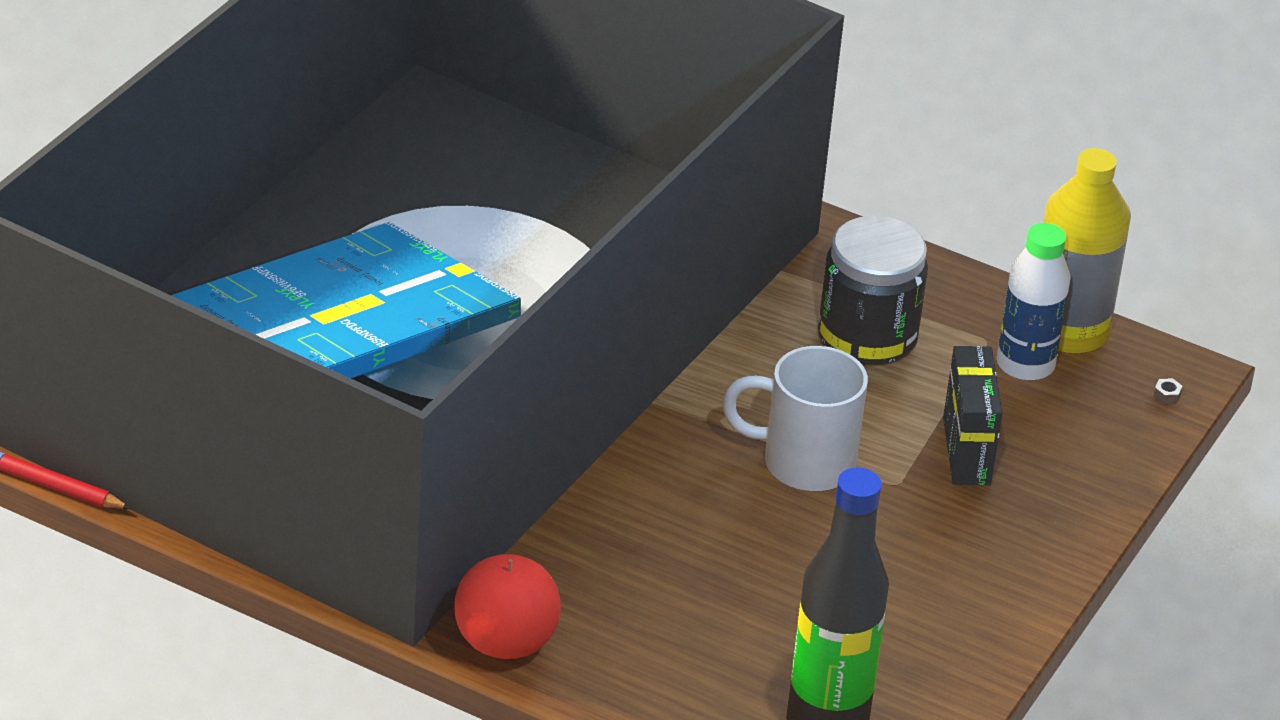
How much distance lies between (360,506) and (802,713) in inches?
13.74

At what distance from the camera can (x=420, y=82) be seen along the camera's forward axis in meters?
3.615

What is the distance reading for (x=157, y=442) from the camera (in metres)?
3.124

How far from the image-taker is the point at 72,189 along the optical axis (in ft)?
10.519

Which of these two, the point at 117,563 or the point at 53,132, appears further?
the point at 53,132

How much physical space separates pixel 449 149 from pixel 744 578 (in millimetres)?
557

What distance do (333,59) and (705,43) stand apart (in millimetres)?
310

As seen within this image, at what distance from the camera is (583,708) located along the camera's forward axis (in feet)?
10.027

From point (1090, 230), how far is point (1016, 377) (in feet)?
0.446

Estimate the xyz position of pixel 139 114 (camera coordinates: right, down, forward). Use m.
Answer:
(-0.383, -0.188, 3.251)

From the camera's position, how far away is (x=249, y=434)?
306.2cm

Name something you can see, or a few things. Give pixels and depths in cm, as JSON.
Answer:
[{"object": "mug", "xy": [808, 416], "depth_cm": 320.5}]

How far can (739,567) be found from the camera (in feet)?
10.438

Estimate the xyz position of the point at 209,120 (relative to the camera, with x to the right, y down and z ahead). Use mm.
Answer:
(-340, -189, 3352)

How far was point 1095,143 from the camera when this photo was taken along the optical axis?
5087mm

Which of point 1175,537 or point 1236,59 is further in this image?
point 1236,59

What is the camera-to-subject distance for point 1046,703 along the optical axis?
4347mm

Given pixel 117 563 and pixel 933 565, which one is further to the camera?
pixel 117 563
